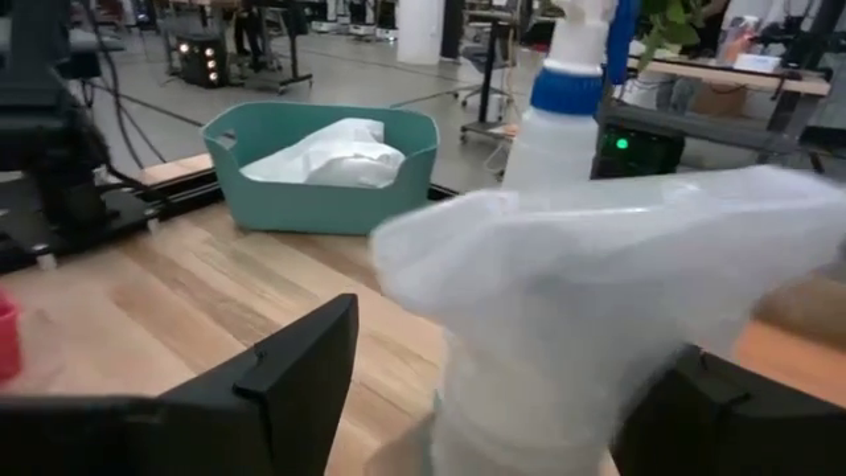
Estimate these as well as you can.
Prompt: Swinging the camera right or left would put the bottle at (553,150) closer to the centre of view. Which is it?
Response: right

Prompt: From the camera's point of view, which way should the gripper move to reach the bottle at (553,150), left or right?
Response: right

